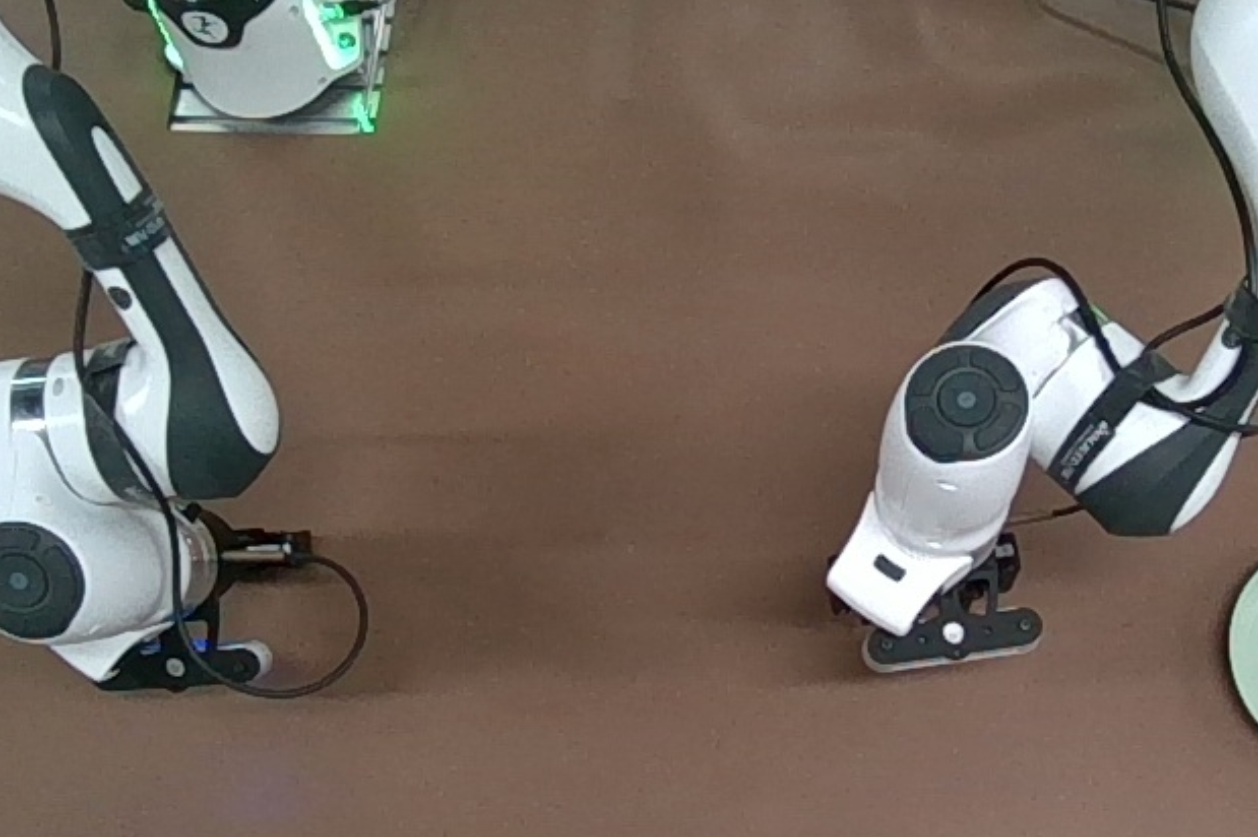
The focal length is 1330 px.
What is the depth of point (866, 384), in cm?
117.3
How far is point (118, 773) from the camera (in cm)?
105.9
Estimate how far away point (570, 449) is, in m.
1.149
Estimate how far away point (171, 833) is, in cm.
104.6
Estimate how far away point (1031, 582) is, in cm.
111.2
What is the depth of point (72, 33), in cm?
128.9
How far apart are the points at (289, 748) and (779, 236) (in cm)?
61.6
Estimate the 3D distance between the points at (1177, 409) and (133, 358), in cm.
60.8
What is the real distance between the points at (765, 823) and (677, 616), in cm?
18.7
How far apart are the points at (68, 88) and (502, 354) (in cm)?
49.4
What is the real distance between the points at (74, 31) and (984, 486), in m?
1.090
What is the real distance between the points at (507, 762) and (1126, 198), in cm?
75.7
